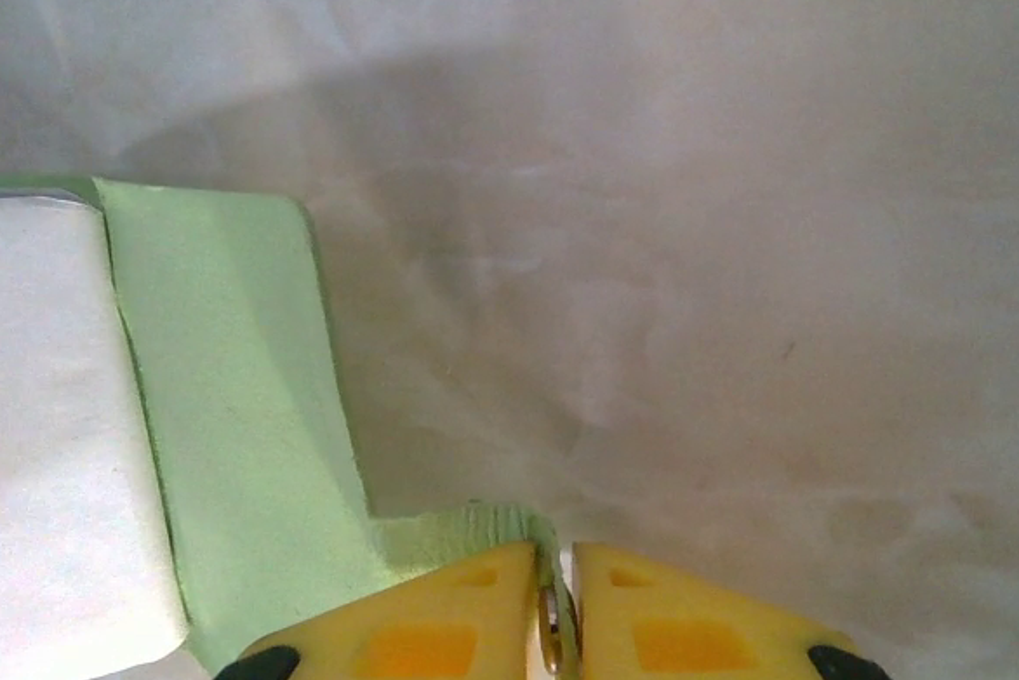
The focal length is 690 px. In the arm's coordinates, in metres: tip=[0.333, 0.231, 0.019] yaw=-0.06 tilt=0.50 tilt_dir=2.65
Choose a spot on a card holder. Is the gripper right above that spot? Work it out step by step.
Card holder: pixel (239, 418)
Where the gripper would land: (583, 542)
Offset right in the picture ~ -0.072 m
Offset up in the picture ~ 0.007 m
Picture right, in the arm's axes = (cos(yaw), sin(yaw)) = (cos(-0.06), sin(-0.06)) = (0.998, -0.060)
Picture up, in the arm's axes = (-sin(yaw), cos(yaw)) = (0.060, 0.998)
Move = offset right * picture right + offset up * picture up = -0.072 * (0.998, -0.060) + 0.007 * (0.060, 0.998) = (-0.071, 0.011) m
Target = tip + move = (0.333, 0.231) + (-0.071, 0.011) = (0.262, 0.242) m
Distance to move = sqrt((-0.071)**2 + 0.011**2) = 0.072 m
Lined up (within 0.02 m)? 0.072 >= 0.02, so no
